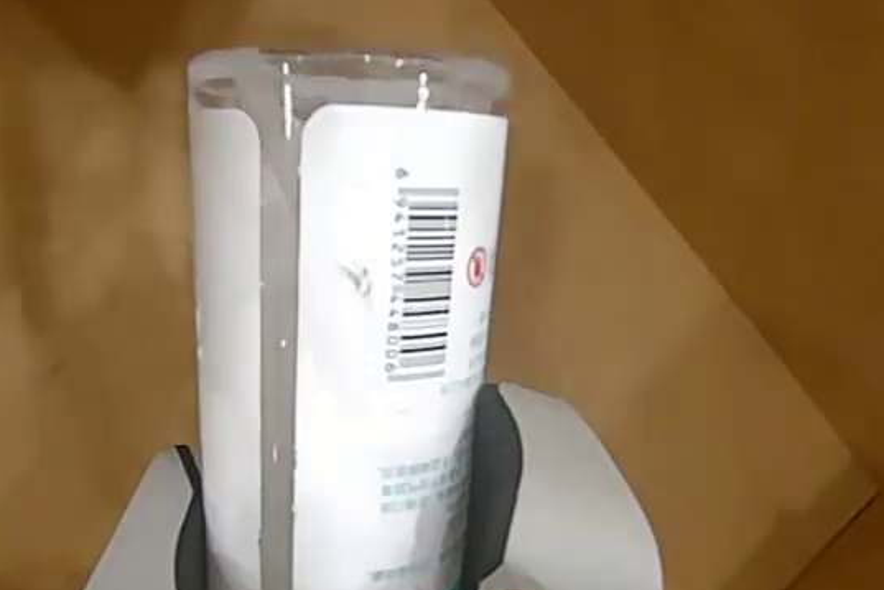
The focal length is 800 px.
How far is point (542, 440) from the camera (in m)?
0.098
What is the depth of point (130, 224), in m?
0.204
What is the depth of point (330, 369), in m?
0.090
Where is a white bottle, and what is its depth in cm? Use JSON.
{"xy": [343, 178], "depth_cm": 8.4}
